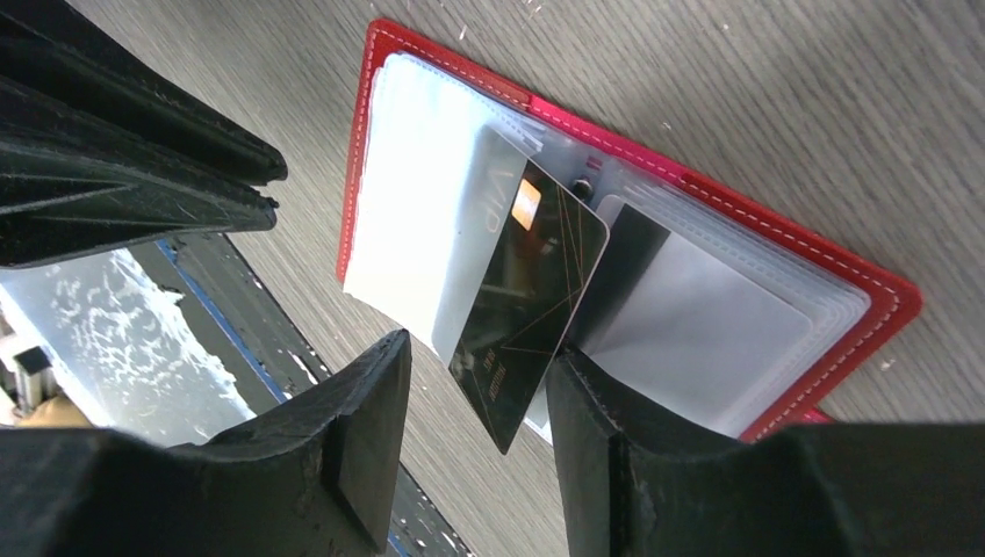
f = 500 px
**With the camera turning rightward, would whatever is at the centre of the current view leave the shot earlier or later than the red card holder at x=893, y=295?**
earlier

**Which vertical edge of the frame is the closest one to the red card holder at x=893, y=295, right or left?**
right

